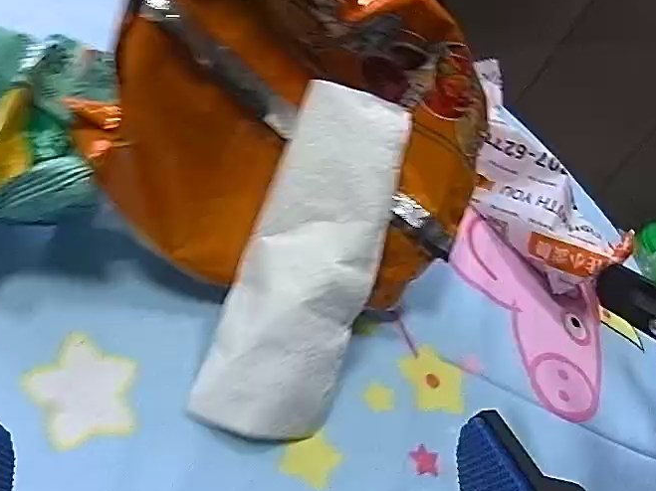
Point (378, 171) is 67 millimeters above the table.
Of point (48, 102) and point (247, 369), point (247, 369) is lower.
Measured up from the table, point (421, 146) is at 63 millimeters.
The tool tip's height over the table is 62 millimeters.
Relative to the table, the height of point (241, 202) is 35 millimeters.
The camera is 181 millimeters above the table.
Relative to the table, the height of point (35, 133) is 33 millimeters.
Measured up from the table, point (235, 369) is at 17 millimeters.
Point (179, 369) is 0 millimeters above the table.
